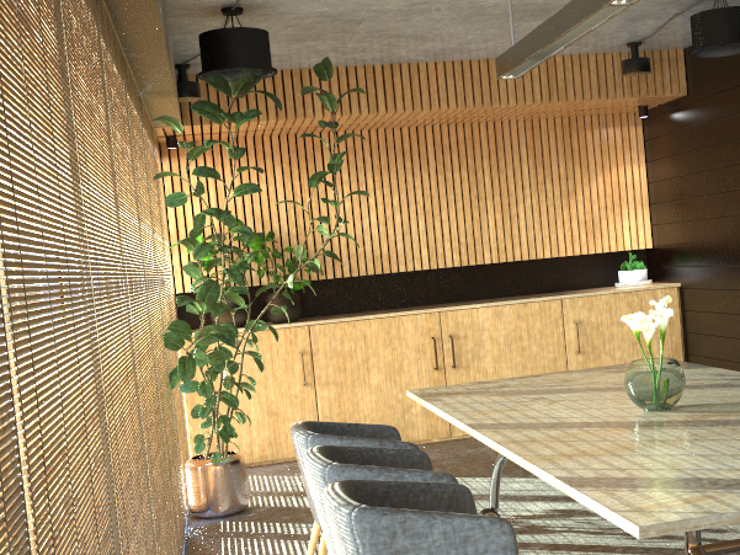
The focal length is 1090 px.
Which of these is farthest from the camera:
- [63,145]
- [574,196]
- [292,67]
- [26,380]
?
[574,196]

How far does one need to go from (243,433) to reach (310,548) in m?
4.08

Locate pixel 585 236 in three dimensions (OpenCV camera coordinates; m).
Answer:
(2.23, -0.42, 11.17)

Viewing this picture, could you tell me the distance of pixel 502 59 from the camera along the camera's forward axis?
6.97 metres

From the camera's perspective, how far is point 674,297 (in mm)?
10678

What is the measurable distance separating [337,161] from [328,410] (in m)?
3.02

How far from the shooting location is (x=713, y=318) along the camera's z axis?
10004 millimetres

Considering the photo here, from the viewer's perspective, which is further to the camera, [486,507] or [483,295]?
[483,295]

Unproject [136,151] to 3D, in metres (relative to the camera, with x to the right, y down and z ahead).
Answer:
(-1.38, -0.74, 6.67)

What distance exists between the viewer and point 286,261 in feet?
33.8

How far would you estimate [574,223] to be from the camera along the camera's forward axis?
1116 centimetres

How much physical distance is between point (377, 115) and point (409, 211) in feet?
4.59

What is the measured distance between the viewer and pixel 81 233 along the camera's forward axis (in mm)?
3407

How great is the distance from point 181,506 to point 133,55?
302 cm

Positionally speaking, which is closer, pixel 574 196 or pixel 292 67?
pixel 292 67

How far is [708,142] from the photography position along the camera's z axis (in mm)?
9792

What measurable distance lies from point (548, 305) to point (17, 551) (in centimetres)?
892

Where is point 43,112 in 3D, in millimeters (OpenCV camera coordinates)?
(-796, -404, 2782)

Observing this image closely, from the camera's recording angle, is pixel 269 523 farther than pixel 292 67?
No

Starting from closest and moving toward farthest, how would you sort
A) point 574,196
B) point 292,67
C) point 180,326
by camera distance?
point 180,326, point 292,67, point 574,196

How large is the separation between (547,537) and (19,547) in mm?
5086

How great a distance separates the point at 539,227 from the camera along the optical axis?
36.4 ft

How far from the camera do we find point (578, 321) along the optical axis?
415 inches
